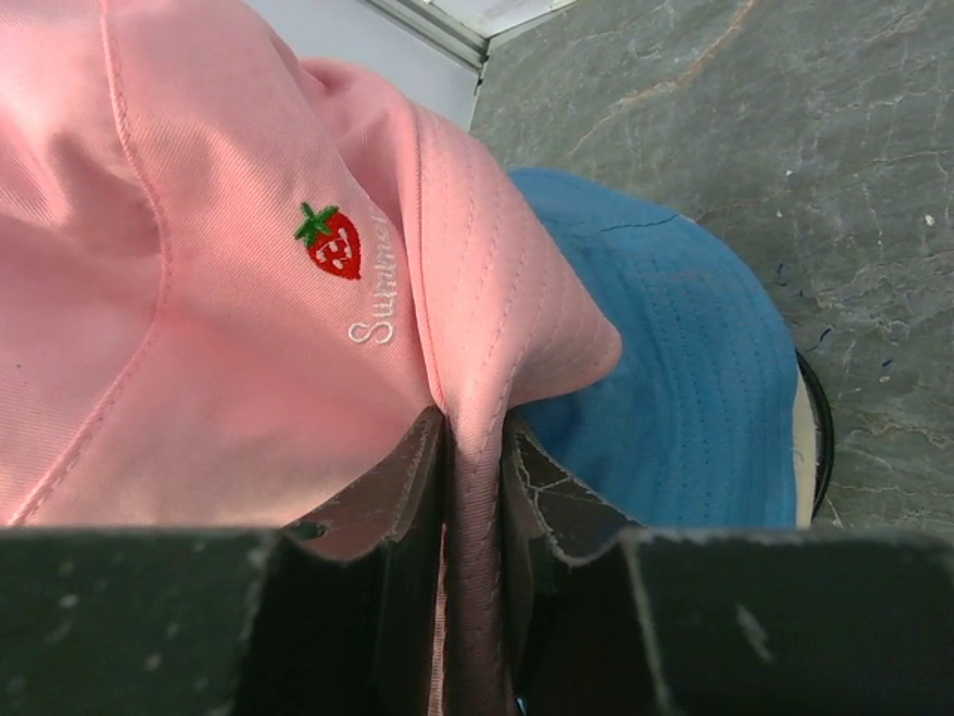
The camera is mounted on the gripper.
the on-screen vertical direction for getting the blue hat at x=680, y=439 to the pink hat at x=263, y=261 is up
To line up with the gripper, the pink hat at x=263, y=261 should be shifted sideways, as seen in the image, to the right.
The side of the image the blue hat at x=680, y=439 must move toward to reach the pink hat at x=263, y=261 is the left.
